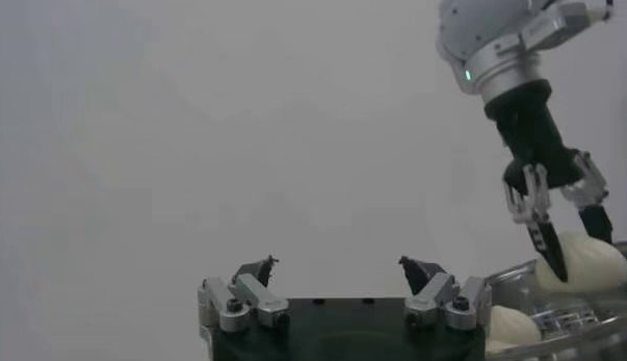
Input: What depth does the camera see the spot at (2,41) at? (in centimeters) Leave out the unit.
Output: 71.1
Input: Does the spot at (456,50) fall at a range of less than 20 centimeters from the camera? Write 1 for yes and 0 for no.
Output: 0
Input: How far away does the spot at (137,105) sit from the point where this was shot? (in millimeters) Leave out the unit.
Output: 726
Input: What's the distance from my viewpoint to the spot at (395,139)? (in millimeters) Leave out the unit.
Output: 771
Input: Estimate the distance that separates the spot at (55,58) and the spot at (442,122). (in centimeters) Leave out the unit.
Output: 85.0
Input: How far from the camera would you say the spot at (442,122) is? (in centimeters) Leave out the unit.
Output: 79.3
